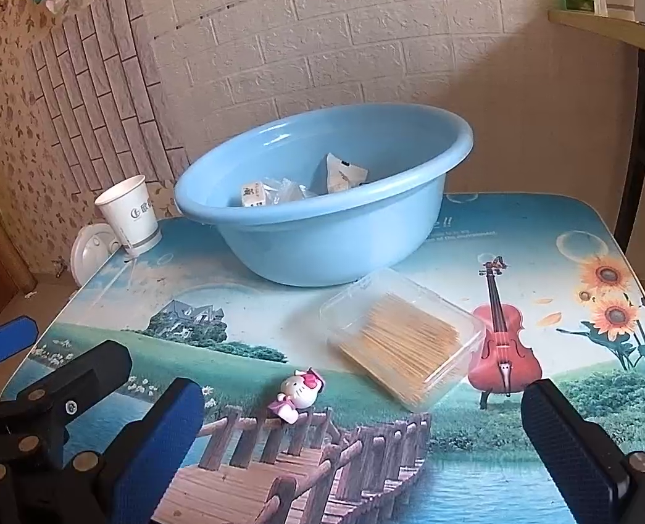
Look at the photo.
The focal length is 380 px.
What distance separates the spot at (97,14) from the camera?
About 73.2 centimetres
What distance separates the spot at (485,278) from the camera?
About 26.9 centimetres
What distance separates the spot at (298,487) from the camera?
About 17.1 centimetres
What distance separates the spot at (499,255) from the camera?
About 28.7 centimetres
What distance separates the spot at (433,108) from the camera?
About 33.6 centimetres
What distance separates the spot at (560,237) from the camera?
About 28.7 centimetres
